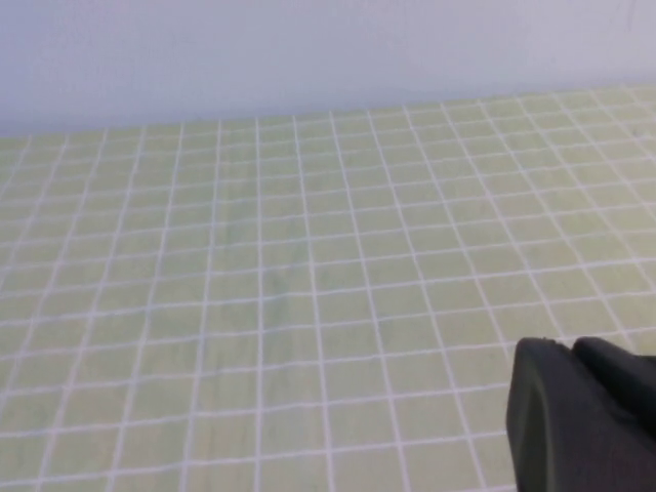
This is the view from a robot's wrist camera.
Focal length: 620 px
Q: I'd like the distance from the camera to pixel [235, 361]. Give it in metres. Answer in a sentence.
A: From the lens, pixel [235, 361] is about 0.492 meters away.
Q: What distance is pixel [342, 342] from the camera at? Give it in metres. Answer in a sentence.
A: The range from the camera to pixel [342, 342] is 0.502 meters.
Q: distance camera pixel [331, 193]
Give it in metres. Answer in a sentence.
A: In camera coordinates, pixel [331, 193] has a depth of 0.673 meters.
